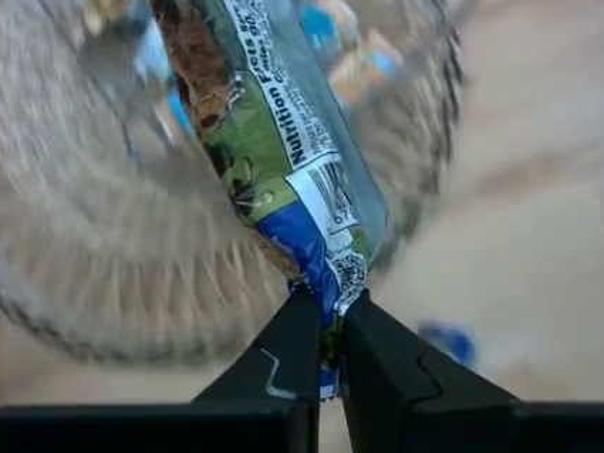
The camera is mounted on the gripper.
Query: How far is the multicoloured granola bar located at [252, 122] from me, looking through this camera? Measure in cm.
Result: 9.8 cm
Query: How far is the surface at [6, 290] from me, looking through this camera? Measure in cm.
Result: 28.7 cm
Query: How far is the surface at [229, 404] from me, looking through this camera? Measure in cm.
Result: 3.6 cm
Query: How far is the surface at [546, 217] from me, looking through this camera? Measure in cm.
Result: 28.7 cm
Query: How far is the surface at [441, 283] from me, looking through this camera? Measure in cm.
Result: 28.3 cm
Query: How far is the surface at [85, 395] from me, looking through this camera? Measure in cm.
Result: 27.9 cm
